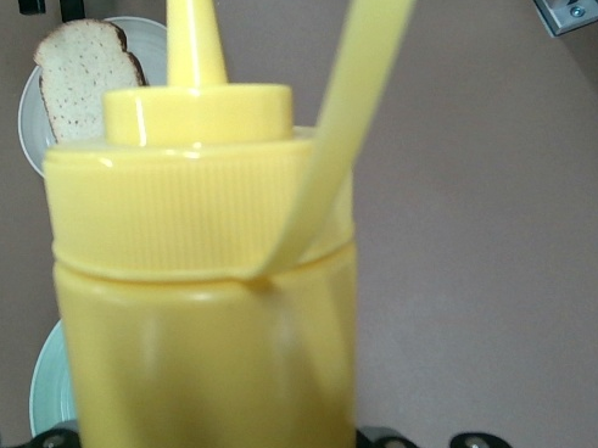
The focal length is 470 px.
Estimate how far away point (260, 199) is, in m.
0.072
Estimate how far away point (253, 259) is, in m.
0.073
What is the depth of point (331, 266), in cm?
8.2
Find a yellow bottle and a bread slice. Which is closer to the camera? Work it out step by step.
Yellow bottle: pixel (212, 371), depth: about 7.6 cm
Bread slice: pixel (85, 61), depth: about 43.3 cm
Depths: 7.6 < 43.3
Answer: yellow bottle
